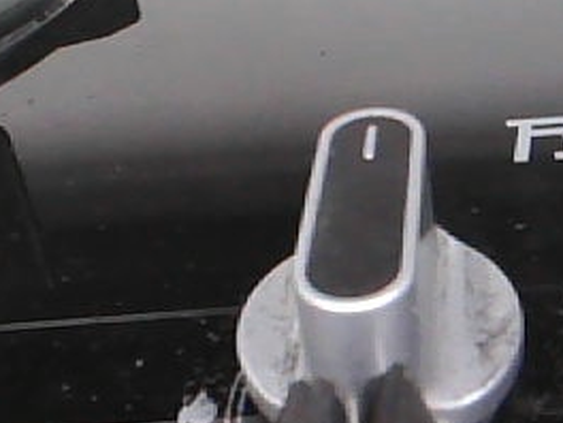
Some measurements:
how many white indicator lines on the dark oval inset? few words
just one
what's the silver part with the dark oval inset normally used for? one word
turning
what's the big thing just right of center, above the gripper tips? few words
a stove knob
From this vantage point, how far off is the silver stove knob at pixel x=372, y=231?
About 0.141 meters
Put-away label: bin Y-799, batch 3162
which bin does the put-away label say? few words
bin Y-799
